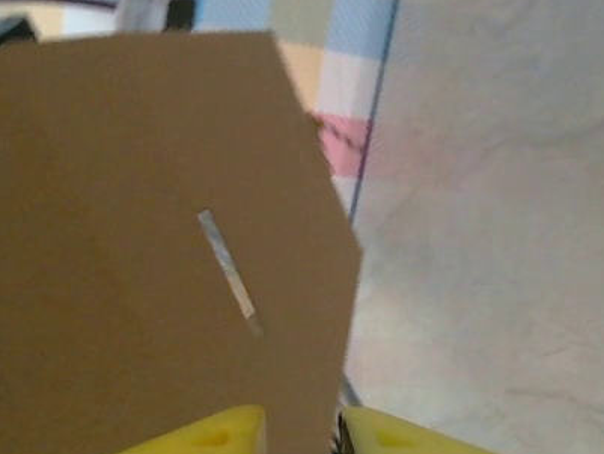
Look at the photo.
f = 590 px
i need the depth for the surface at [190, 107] 8.3 inches
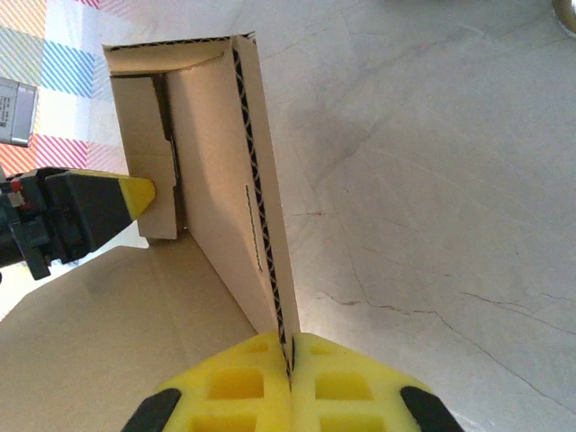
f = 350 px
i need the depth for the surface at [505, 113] 5.3 inches
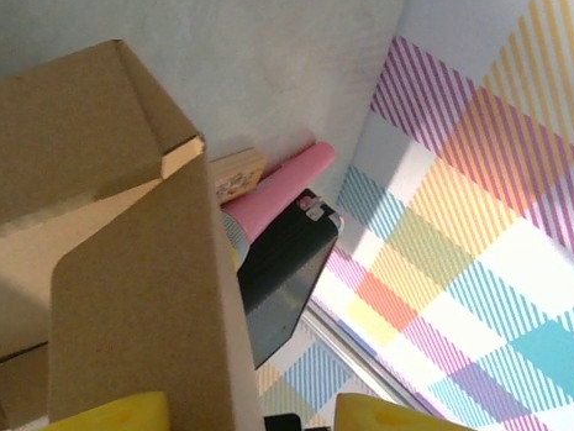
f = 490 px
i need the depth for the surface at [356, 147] 20.8 inches
